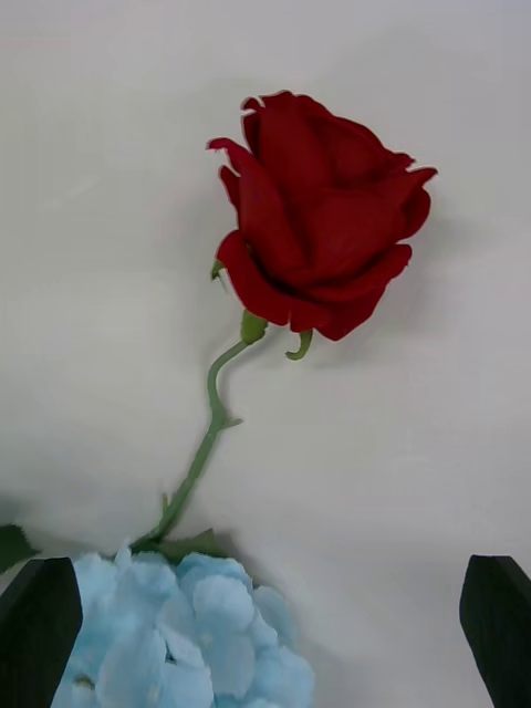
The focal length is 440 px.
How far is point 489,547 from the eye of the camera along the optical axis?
20.5 centimetres

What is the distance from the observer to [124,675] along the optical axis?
16.7 centimetres

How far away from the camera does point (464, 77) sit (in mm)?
177

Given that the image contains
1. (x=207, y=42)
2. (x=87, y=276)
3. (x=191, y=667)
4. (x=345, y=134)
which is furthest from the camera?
(x=87, y=276)

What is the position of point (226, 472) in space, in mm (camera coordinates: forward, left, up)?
(225, 17, -61)

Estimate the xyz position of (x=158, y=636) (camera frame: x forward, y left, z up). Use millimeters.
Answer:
(181, 42, -118)

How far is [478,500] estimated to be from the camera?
202mm

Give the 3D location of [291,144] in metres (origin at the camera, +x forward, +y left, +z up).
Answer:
(0.132, -0.010, 0.065)

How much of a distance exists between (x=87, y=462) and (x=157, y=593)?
0.267 feet

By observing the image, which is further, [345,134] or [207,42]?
[207,42]

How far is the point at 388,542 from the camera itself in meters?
0.214

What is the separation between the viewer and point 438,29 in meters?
0.176

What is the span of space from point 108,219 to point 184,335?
0.227 ft

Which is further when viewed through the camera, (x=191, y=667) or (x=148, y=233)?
(x=148, y=233)

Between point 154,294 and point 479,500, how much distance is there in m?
0.185

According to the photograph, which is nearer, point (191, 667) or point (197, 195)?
point (191, 667)

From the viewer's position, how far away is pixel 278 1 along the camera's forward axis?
18.5 centimetres

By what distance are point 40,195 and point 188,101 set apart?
0.090m

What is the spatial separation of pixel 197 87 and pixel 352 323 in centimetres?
12.9

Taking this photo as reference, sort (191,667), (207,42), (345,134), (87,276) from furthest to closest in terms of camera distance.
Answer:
1. (87,276)
2. (207,42)
3. (191,667)
4. (345,134)

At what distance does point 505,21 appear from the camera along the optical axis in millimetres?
171

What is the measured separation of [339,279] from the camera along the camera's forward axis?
0.153m

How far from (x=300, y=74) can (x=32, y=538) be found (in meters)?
0.286
